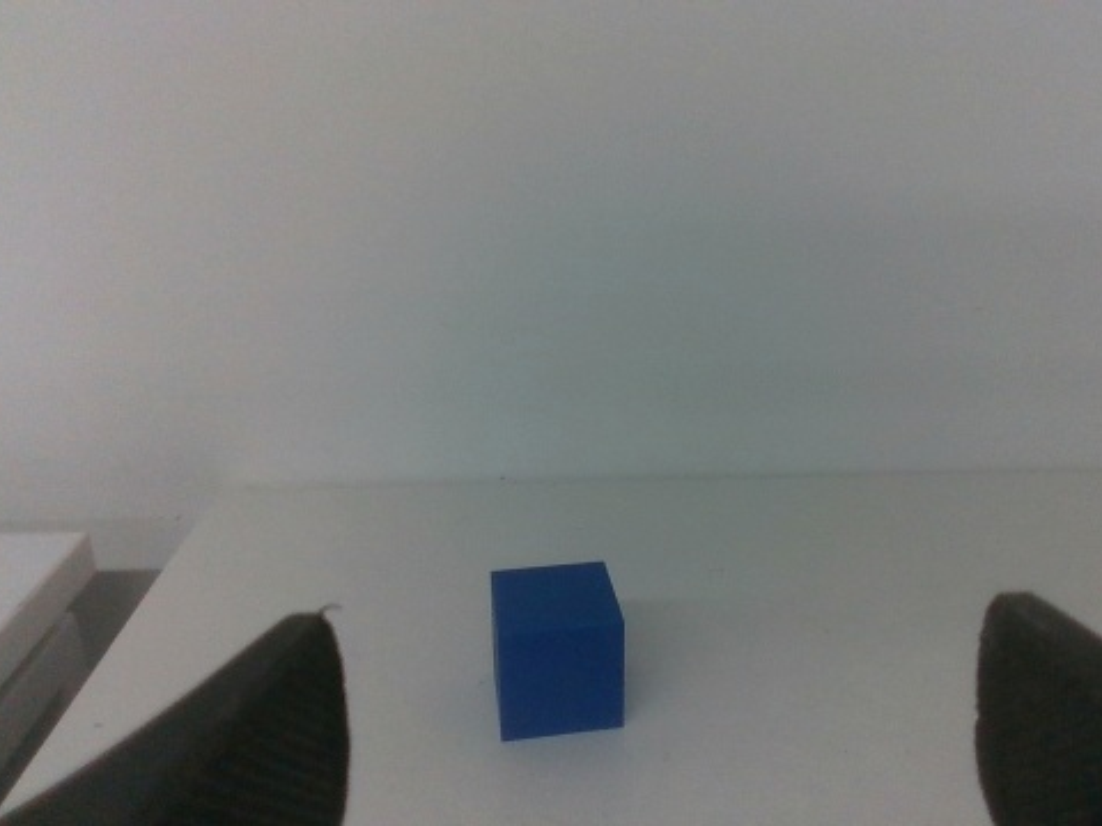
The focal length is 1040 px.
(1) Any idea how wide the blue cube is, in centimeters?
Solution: 5.0 centimeters
